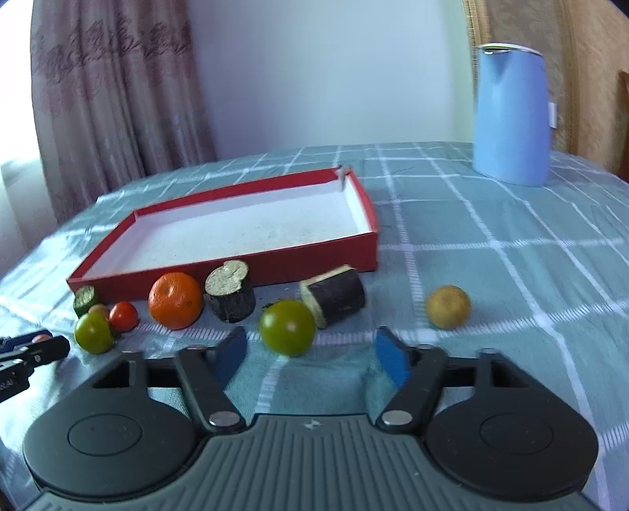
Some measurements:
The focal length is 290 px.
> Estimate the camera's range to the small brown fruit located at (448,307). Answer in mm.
It's about 166 millimetres away.
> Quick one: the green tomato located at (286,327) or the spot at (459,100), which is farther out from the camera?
The spot at (459,100) is the farther one.
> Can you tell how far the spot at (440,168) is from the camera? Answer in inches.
Estimated at 17.9 inches.
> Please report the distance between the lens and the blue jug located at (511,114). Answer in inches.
Roughly 13.2 inches.
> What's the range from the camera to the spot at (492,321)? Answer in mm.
Somewhere near 171 millimetres.
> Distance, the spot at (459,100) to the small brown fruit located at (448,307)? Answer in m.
roughly 1.046 metres
